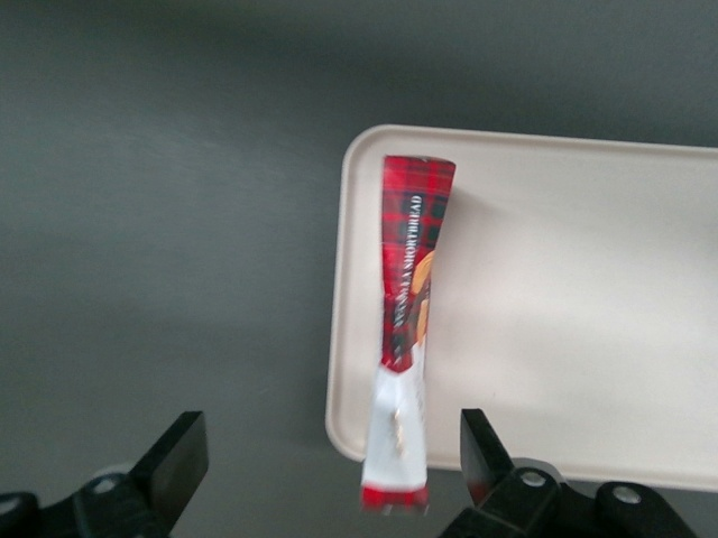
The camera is 13.6 inches above the table.
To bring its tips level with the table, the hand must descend 7.5 inches.
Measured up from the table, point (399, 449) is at 4.2 inches.
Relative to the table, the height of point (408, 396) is 4.1 inches.
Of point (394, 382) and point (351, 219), point (351, 219) is lower.
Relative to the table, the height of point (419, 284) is 4.0 inches.
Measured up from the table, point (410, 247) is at 4.2 inches.
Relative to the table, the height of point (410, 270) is 4.2 inches.
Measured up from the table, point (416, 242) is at 4.2 inches.
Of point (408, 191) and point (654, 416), point (654, 416) is lower.
